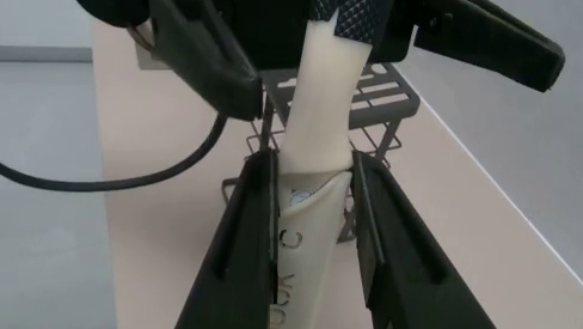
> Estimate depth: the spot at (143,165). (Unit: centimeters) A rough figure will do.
Roughly 53cm
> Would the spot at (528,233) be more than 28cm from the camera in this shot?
Yes
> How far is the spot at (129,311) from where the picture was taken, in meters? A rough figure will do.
Roughly 0.39m
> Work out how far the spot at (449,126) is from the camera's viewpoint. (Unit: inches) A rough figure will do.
Roughly 29in
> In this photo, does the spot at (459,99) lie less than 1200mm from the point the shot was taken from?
Yes
